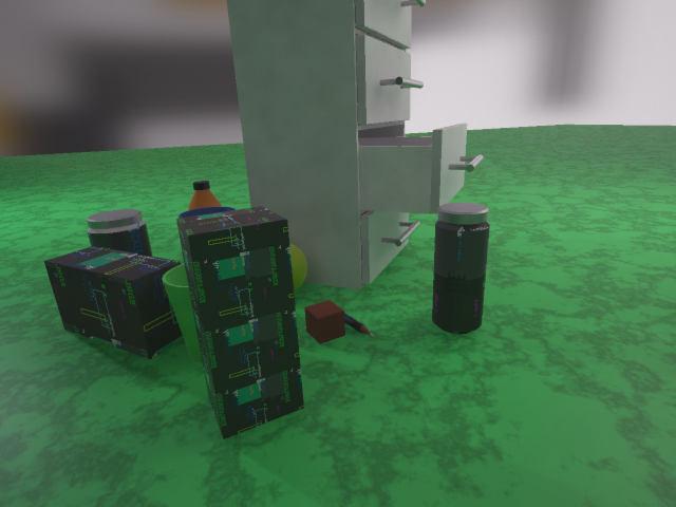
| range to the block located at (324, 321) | 47 centimetres. |
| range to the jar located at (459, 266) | 45 centimetres. |
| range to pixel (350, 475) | 30 centimetres. |
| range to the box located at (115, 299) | 45 centimetres. |
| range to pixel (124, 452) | 33 centimetres. |
